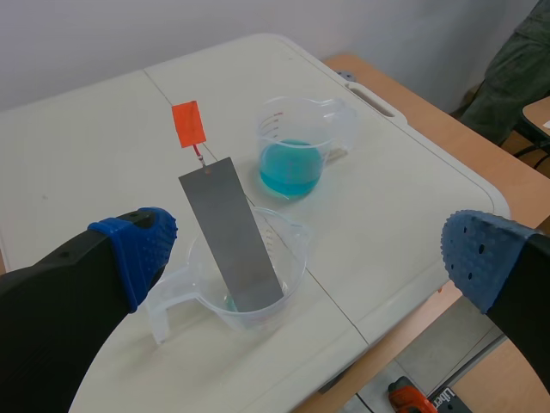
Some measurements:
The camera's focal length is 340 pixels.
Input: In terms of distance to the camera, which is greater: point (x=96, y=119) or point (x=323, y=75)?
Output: point (x=323, y=75)
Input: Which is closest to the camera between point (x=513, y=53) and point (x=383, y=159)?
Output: point (x=383, y=159)
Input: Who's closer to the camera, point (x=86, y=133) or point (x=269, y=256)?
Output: point (x=269, y=256)
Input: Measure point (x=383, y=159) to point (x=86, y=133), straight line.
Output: 0.414 metres
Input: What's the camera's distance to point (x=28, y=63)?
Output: 0.580 metres
